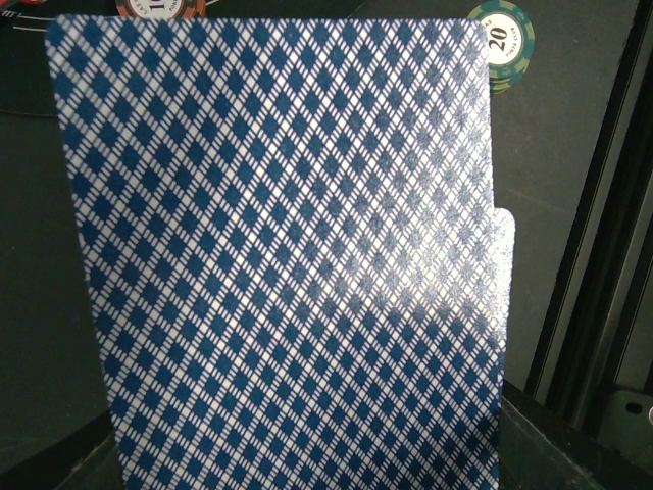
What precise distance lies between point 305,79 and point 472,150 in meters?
0.030

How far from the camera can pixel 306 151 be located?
0.064 m

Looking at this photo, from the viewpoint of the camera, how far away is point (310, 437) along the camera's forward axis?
0.200ft

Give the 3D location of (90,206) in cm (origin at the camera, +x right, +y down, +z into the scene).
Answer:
(-3.6, -0.6, 6.0)

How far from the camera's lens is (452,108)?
66 millimetres

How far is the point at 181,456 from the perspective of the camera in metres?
0.068

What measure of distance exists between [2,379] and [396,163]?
26.6 cm

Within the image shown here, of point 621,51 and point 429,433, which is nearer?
point 429,433

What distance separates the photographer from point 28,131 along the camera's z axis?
0.710 feet

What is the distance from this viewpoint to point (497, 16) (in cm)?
20.6

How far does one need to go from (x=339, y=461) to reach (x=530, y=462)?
0.108ft

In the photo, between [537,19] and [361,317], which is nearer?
[361,317]

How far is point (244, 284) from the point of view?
6.5 cm

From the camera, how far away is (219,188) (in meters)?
0.063

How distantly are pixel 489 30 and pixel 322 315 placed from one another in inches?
8.05

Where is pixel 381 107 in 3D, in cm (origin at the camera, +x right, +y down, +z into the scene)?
(0.9, -2.3, 6.4)

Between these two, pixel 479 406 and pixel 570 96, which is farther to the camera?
pixel 570 96

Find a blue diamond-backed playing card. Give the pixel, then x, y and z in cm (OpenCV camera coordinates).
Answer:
[277, 255], at (-0.8, 0.1, 6.5)
